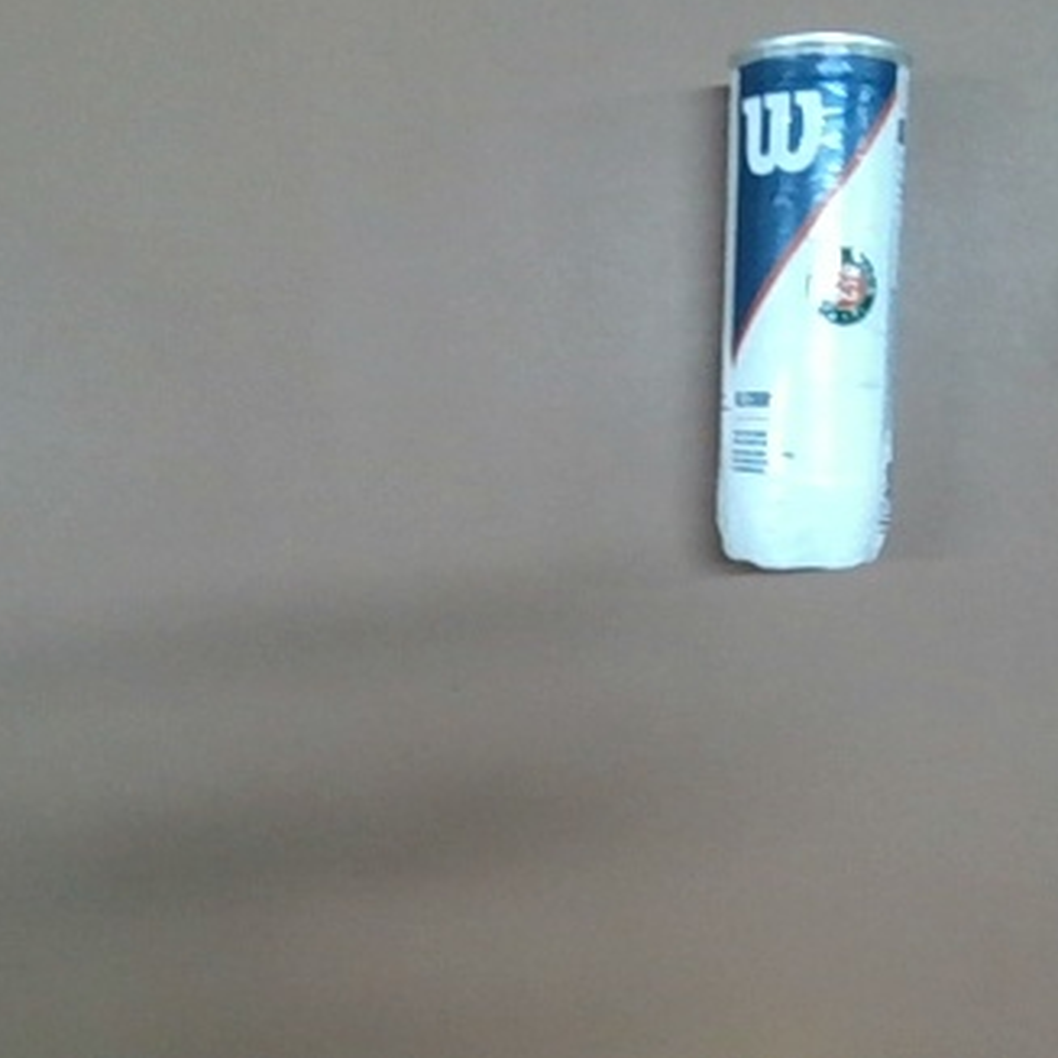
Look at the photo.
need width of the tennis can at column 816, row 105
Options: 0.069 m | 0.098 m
0.069 m
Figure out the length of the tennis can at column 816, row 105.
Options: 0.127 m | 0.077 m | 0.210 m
0.210 m
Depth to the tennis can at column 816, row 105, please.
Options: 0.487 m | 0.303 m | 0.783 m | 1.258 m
0.487 m
